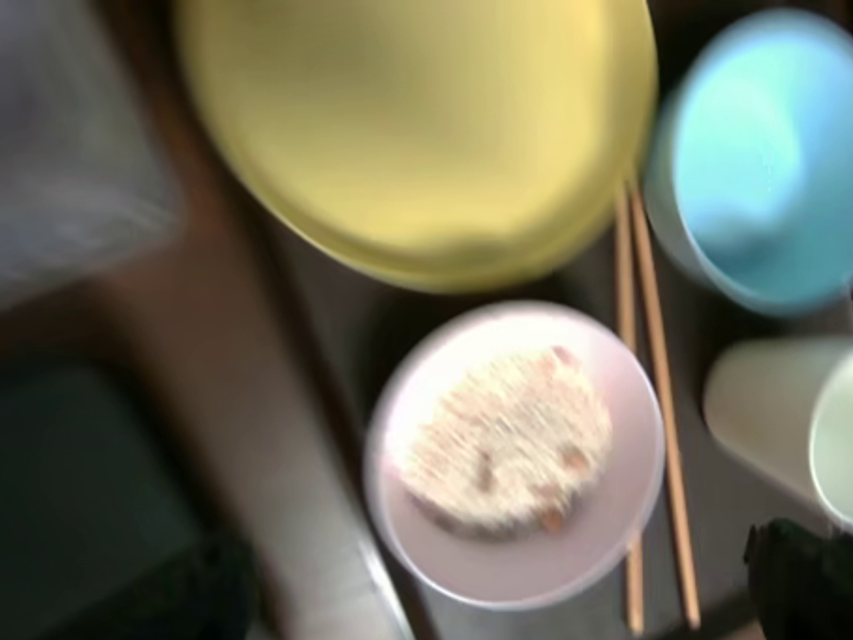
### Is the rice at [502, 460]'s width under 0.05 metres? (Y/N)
N

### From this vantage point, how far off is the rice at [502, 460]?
28.1 centimetres.

